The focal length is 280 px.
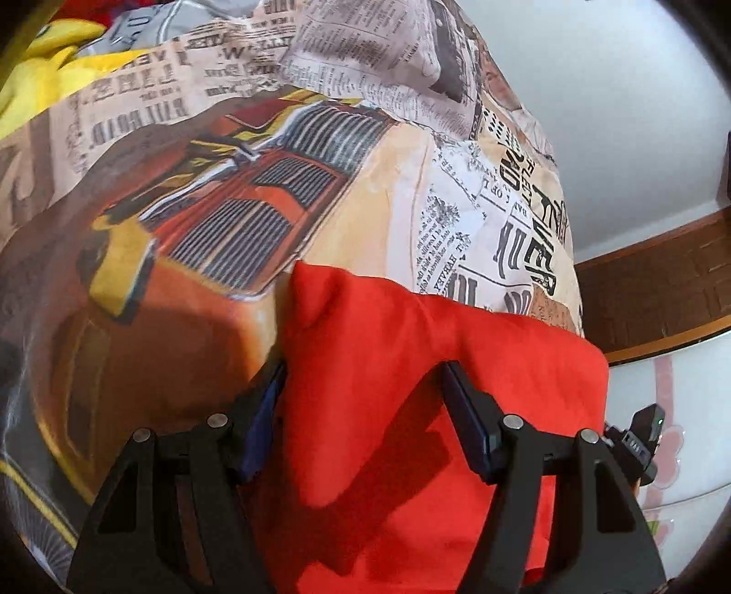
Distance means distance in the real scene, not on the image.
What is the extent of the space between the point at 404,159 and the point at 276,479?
211 mm

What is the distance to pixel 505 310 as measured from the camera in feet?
0.657

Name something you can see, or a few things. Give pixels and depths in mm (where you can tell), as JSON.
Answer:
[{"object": "printed cover", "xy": [229, 205], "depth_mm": 118}, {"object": "large red garment", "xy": [411, 411], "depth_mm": 103}, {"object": "wooden skirting", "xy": [654, 292]}, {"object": "yellow cloth", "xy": [41, 72]}]

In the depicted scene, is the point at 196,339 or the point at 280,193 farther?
the point at 280,193

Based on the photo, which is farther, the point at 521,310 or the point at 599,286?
the point at 599,286

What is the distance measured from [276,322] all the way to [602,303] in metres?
2.193

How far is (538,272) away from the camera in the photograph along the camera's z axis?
22.8cm

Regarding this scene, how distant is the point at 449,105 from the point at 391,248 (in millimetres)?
236

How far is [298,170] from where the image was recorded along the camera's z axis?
15.3 cm

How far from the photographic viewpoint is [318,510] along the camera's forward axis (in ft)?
0.239

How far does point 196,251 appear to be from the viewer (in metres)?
0.100

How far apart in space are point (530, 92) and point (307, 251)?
4.534ft

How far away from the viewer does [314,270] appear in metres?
0.116

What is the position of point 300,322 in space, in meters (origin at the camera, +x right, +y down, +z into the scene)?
(-0.025, 0.011, 0.108)

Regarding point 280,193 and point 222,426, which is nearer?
point 222,426

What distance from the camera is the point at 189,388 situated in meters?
0.081

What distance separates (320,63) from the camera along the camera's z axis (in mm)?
194

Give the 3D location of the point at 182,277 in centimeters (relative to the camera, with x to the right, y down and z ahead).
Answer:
(-7.1, -0.7, 9.2)
